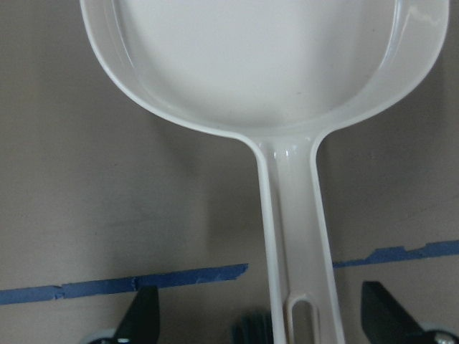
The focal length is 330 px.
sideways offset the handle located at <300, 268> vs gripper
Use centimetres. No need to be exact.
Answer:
2 centimetres to the right
